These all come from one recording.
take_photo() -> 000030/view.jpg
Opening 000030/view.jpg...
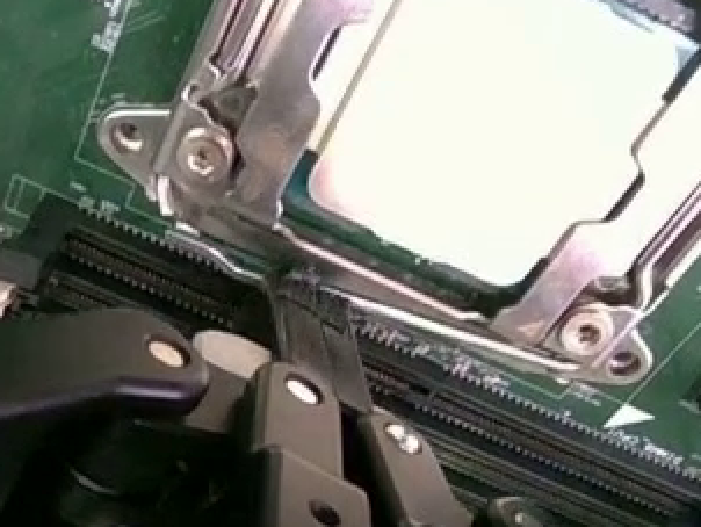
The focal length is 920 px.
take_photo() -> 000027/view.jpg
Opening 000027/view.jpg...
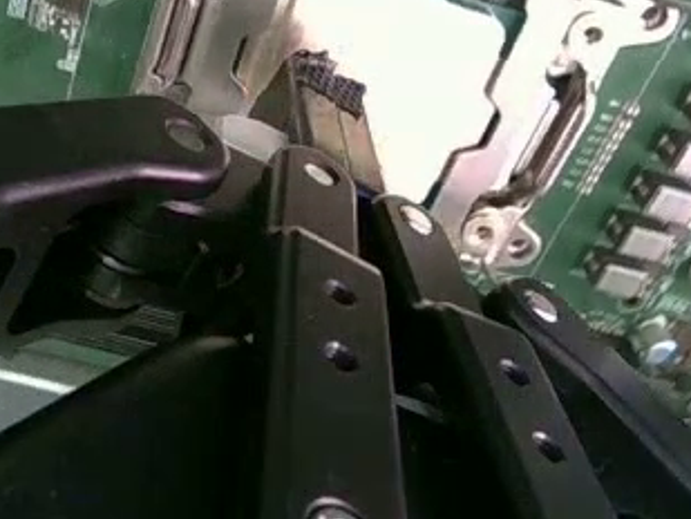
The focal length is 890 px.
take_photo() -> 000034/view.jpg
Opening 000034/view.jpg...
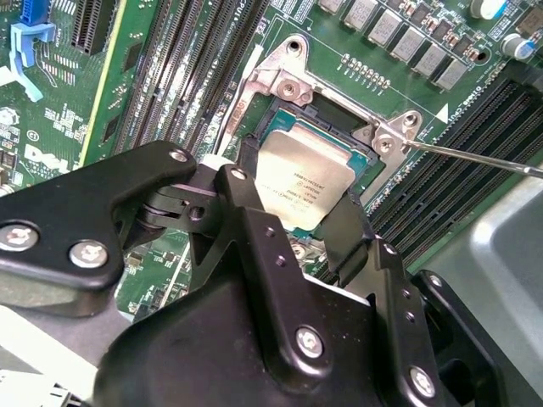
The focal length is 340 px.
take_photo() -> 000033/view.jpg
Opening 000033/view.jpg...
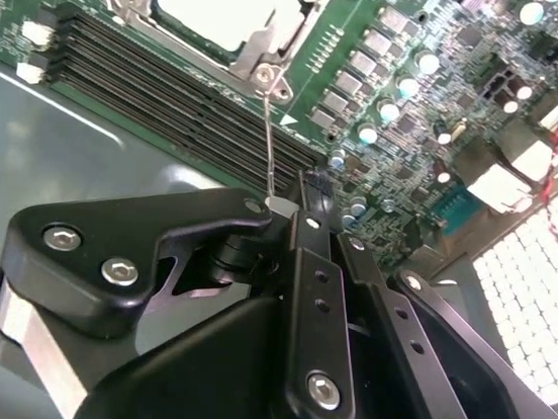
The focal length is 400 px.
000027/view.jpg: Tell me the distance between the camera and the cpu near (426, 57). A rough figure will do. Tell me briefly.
About 161 millimetres from the camera.

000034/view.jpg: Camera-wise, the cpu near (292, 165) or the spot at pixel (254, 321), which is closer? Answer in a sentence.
The spot at pixel (254, 321) is nearer the lens.

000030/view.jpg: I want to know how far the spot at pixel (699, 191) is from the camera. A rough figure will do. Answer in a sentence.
It's about 145 millimetres away.

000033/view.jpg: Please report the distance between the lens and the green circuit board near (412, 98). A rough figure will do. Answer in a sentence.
It's roughly 187 millimetres from the lens.

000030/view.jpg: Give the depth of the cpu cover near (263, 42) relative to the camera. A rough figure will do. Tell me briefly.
Maybe 135 millimetres.

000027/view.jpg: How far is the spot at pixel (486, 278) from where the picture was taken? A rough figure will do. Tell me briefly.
Looks like 202 millimetres.

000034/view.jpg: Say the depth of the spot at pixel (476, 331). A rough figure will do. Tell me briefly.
Looks like 100 millimetres.

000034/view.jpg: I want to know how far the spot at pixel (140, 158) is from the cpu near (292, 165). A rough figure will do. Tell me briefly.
About 66 millimetres, straight-line.

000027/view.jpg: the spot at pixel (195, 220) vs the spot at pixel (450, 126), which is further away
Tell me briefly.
Probably the spot at pixel (450, 126).

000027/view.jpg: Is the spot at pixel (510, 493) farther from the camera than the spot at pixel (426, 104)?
No.

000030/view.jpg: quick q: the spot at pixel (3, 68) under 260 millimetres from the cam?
Yes.

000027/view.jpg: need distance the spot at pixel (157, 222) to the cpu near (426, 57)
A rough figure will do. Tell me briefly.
About 71 millimetres.

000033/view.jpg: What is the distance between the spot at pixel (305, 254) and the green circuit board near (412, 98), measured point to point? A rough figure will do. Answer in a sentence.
They're about 121 millimetres apart.

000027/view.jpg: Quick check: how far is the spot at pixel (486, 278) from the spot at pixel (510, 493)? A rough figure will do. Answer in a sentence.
It's about 120 millimetres.

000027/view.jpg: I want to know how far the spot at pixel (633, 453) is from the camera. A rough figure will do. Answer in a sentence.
It's roughly 112 millimetres from the lens.

